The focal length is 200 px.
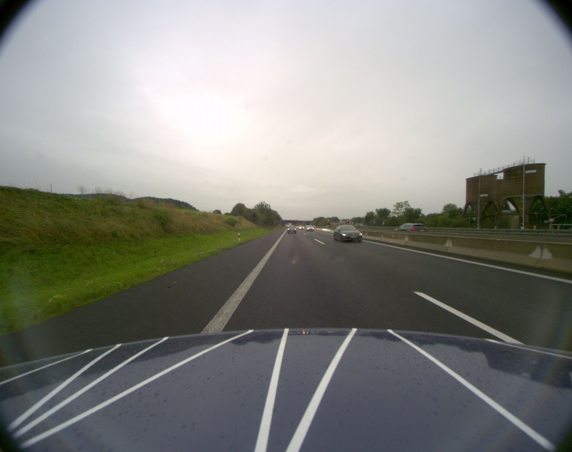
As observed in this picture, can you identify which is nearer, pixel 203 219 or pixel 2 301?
pixel 2 301

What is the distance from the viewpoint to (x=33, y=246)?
23.3ft

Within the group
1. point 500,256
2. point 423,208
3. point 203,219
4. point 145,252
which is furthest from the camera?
point 423,208

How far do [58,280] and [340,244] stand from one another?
15.3m

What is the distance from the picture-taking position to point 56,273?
6555mm

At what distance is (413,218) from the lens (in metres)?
70.7

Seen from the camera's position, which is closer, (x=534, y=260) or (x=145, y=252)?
(x=534, y=260)

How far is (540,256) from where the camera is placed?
615 centimetres

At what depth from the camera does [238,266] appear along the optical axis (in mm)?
8552

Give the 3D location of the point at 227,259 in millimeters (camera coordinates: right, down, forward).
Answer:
(-3080, 1629, 10417)

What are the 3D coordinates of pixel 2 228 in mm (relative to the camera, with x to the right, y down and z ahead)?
(-9469, 24, 6682)

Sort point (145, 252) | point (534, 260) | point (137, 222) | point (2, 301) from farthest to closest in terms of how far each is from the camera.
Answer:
1. point (137, 222)
2. point (145, 252)
3. point (534, 260)
4. point (2, 301)

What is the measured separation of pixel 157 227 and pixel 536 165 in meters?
72.3

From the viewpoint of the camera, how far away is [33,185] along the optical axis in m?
9.13

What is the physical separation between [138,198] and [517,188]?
236 ft

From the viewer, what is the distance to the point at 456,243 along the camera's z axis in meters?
9.28

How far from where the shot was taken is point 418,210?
6830 centimetres

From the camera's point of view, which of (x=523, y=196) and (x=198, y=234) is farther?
(x=523, y=196)

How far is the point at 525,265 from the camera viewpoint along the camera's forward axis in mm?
6451

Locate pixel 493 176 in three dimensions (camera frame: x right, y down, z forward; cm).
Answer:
(5633, -1420, 5474)

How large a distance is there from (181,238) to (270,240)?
9297 millimetres

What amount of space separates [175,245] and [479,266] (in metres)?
15.9

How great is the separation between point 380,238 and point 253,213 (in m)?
47.6
